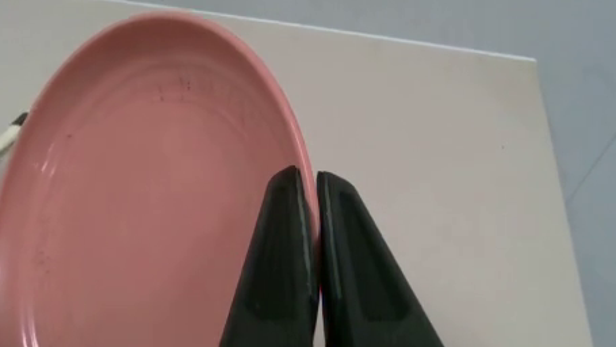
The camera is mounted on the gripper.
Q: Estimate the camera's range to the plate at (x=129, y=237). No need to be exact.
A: It's about 18 cm away.
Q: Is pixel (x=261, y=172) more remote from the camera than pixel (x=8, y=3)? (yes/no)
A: no
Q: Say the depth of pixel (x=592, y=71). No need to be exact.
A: Roughly 72 cm from the viewpoint.
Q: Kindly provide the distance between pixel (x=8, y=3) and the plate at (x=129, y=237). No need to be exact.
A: It's about 84 cm.
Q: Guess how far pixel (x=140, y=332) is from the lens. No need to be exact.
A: Somewhere near 17 cm.
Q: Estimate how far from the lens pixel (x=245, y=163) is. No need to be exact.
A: Its depth is about 16 cm.
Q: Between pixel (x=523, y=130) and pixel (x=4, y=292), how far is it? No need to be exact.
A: Looks like 59 cm.
